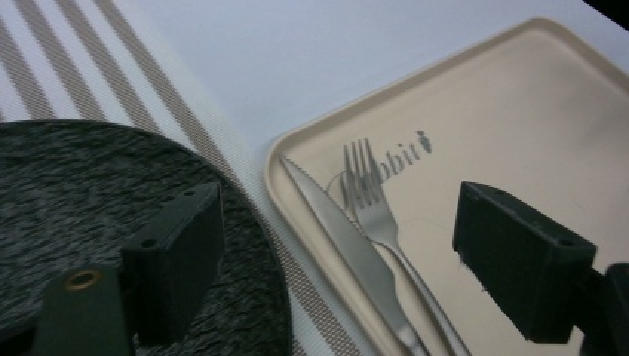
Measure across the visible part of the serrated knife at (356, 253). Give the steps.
True span: about 1.8 cm
Endpoints: (345, 261), (370, 244)
Apparent span = sqrt((370 - 345)^2 + (261 - 244)^2) = 30 px
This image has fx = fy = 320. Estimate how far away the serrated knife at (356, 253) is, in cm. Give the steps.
Distance = focal length * true span / apparent span = 320 * 1.8 / 30 = 19.2 cm
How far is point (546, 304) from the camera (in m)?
0.068
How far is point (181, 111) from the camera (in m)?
0.212
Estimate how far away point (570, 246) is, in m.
0.064
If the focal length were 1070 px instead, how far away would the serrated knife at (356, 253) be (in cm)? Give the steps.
Distance = focal length * true span / apparent span = 1070 * 1.8 / 30 = 64.2 cm
